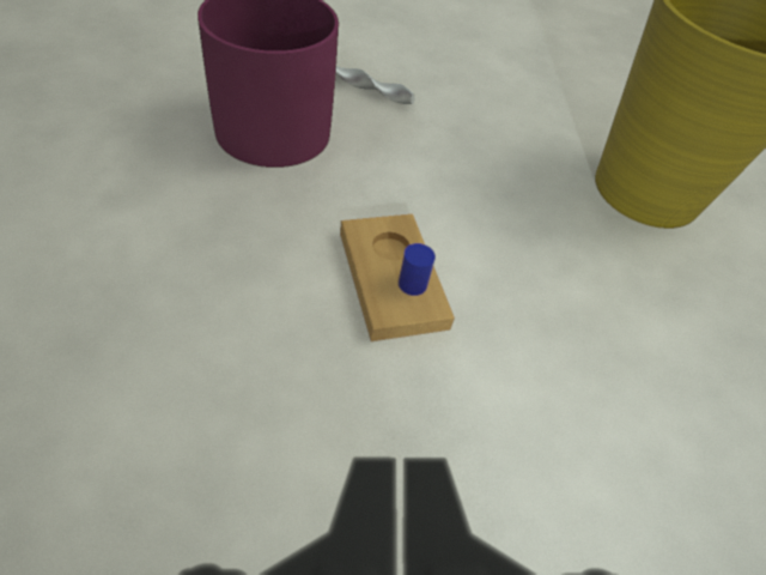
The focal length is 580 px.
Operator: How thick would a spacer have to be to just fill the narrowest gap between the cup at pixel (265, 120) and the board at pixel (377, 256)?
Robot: 0.06 m
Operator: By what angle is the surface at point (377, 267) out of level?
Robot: 0°
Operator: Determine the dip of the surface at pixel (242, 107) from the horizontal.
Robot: 89°
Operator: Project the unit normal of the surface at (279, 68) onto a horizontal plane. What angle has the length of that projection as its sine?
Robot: 90°
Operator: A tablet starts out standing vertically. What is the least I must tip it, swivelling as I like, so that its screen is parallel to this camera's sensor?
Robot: 50°
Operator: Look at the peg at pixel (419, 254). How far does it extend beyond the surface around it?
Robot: 0.02 m
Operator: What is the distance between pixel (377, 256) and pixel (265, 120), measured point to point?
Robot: 0.09 m
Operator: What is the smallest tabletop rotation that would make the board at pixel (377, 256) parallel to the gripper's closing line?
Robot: 75°
